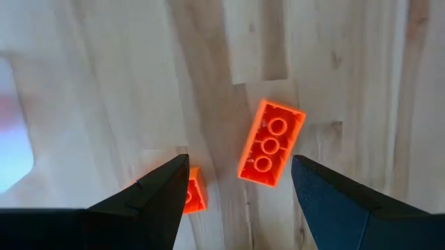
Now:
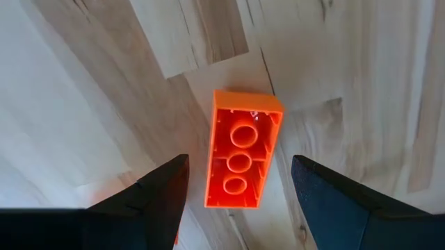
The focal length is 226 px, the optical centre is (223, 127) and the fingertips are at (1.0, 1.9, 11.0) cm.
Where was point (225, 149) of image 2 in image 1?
[263, 134]
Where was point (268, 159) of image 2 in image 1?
[290, 146]
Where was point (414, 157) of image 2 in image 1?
[393, 179]
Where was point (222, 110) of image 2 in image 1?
[268, 105]
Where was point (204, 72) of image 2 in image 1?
[258, 86]
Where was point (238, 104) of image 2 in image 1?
[278, 105]
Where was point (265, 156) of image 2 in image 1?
[287, 146]
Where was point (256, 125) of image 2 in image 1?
[287, 121]
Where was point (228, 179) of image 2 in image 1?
[259, 158]
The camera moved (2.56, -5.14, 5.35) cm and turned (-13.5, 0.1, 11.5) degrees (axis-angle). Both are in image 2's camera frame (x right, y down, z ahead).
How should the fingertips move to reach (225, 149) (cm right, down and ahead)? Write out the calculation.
Same point in image 1: (263, 134)
Lens distortion: small
Without the rotation = (263, 134) rotated by (13.5, -0.1, -11.5) degrees = (259, 72)
Parallax in y = 72 - 149 = -77 px
Pixels from centre = 72 - 127 = -55 px
Depth = (focal length × move down - pixels from centre × move ahead) / parallax = (226 × (-5.14) - (-55) × 5.35) / (-77) = (-1161.64 - (-294.25)) / (-77) = -867.39 / (-77) = 11.3 cm
Right of the camera = (x - centre x) × depth / focal length = (225 - 223) × 11.3 / 226 = 0.1 cm
Down from the camera = (y - centre y) × depth / focal length = (149 - 127) × 11.3 / 226 = 1.1 cm
Offset = (right, down, depth) - fingertips = (0.1, 1.1, 11.3) - (1.0, 1.9, 11.0) = (-0.9, -0.8, 0.3) cm
Between the fingers? maybe
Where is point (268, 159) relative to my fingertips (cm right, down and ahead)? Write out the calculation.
Same point in image 1: (290, 146)
Lens distortion: small
Without the rotation = (290, 146) rotated by (13.5, -0.1, -11.5) degrees = (288, 79)
Parallax in y = 79 - 159 = -80 px
Pixels from centre = 79 - 127 = -48 px
Depth = (focal length × move down - pixels from centre × move ahead) / parallax = (226 × (-5.14) - (-48) × 5.35) / (-80) = (-1161.64 - (-256.8)) / (-80) = -904.84 / (-80) = 11.3 cm
Right of the camera = (x - centre x) × depth / focal length = (268 - 223) × 11.3 / 226 = 2.3 cm
Down from the camera = (y - centre y) × depth / focal length = (159 - 127) × 11.3 / 226 = 1.6 cm
Offset = (right, down, depth) - fingertips = (2.3, 1.6, 11.3) - (1.0, 1.9, 11.0) = (1.3, -0.3, 0.3) cm
Between the fingers? yes
